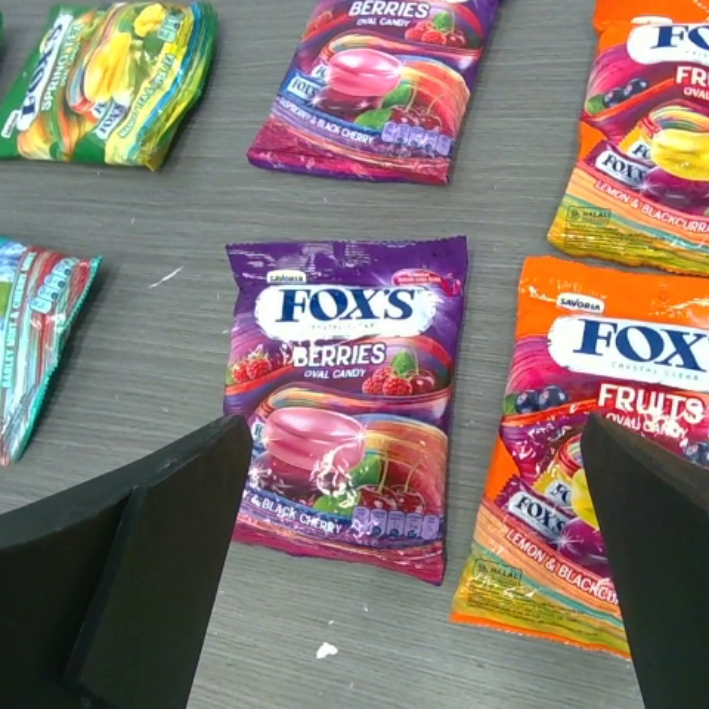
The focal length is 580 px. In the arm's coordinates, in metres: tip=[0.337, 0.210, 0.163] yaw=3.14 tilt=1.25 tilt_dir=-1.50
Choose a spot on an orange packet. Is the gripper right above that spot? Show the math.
Orange packet: pixel (703, 173)
Going straight down, the gripper lands at: (477, 500)
Gap right in the image ≈ 0.122 m
Gap up in the image ≈ 0.155 m
Image right, in the arm's axes = (cos(yaw), sin(yaw)) = (cos(3.14), sin(3.14)) = (-1.000, 0.002)
Image up, in the arm's axes = (-sin(yaw), cos(yaw)) = (-0.002, -1.000)
Move = gap right × image right + gap up × image up = 0.122 × (-1.000, 0.002) + 0.155 × (-0.002, -1.000) = (-0.122, -0.155) m
Target = tip + move = (0.337, 0.210) + (-0.122, -0.155) = (0.215, 0.055) m
Distance to move = √((-0.122)² + (-0.155)²) = 0.197 m
Lined up (within 0.02 m)? 0.197 ≥ 0.02, so no
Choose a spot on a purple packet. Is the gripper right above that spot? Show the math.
Purple packet: pixel (346, 331)
Going straight down, the gripper lands at: (477, 500)
Gap right in the image ≈ -0.064 m
Gap up in the image ≈ 0.086 m
Image right, in the arm's axes = (cos(yaw), sin(yaw)) = (cos(3.14), sin(3.14)) = (-1.000, 0.002)
Image up, in the arm's axes = (-sin(yaw), cos(yaw)) = (-0.002, -1.000)
Move = gap right × image right + gap up × image up = -0.064 × (-1.000, 0.002) + 0.086 × (-0.002, -1.000) = (0.064, -0.086) m
Target = tip + move = (0.337, 0.210) + (0.064, -0.086) = (0.401, 0.124) m
Distance to move = √(0.064² + (-0.086)²) = 0.107 m
Lined up (within 0.02 m)? 0.107 ≥ 0.02, so no
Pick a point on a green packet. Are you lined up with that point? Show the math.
Green packet: pixel (110, 81)
Going straight down, the gripper lands at: (477, 500)
Gap right in the image ≈ -0.236 m
Gap up in the image ≈ 0.280 m
Image right, in the arm's axes = (cos(yaw), sin(yaw)) = (cos(3.14), sin(3.14)) = (-1.000, 0.002)
Image up, in the arm's axes = (-sin(yaw), cos(yaw)) = (-0.002, -1.000)
Move = gap right × image right + gap up × image up = -0.236 × (-1.000, 0.002) + 0.280 × (-0.002, -1.000) = (0.235, -0.280) m
Target = tip + move = (0.337, 0.210) + (0.235, -0.280) = (0.572, -0.070) m
Distance to move = √(0.235² + (-0.280)²) = 0.366 m
Lined up (within 0.02 m)? 0.366 ≥ 0.02, so no
